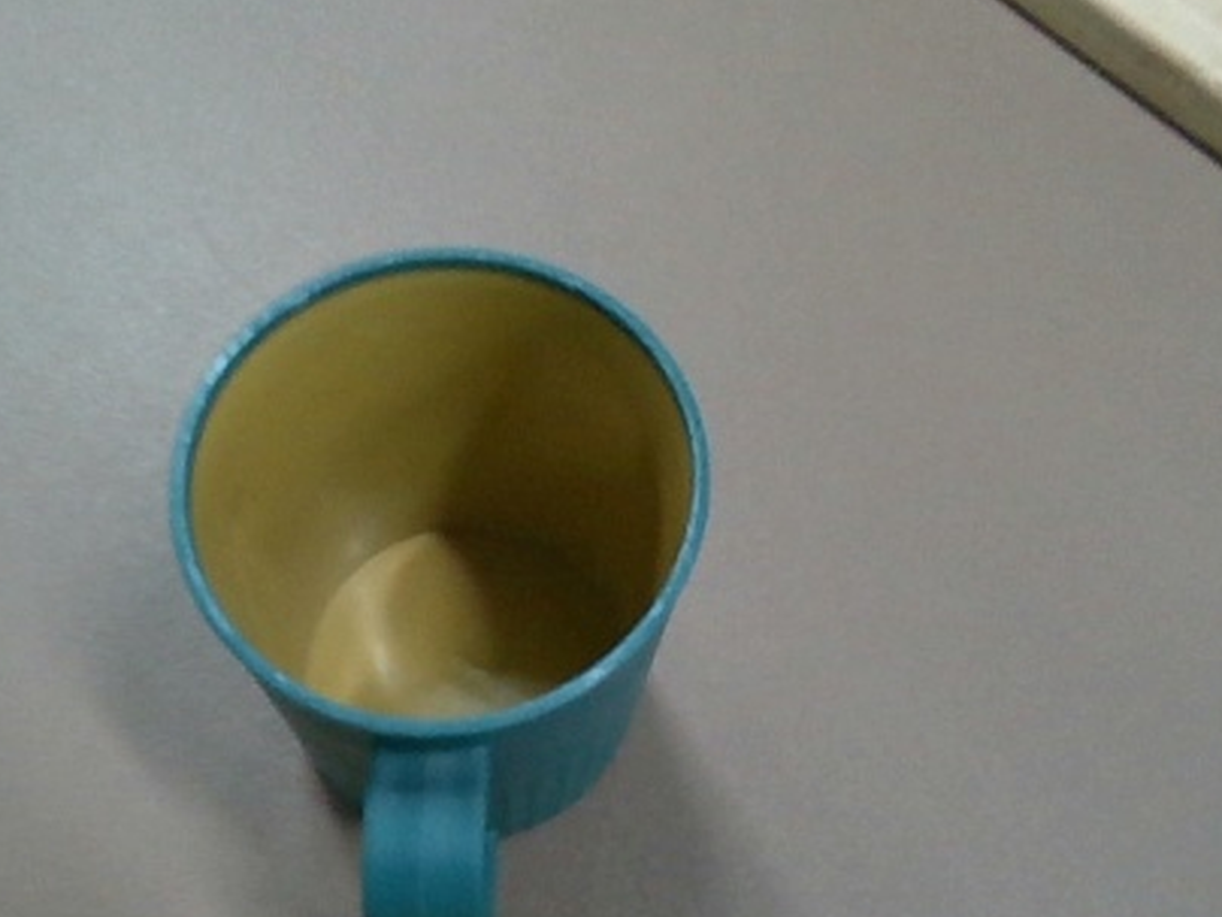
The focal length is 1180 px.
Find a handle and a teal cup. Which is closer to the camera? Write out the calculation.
Handle: pixel (428, 800), depth ≈ 16.8 cm
Teal cup: pixel (443, 476), depth ≈ 25.5 cm
Depths: 16.8 < 25.5
Answer: handle
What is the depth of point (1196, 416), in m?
0.298
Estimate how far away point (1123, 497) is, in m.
0.289
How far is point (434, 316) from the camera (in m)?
0.203
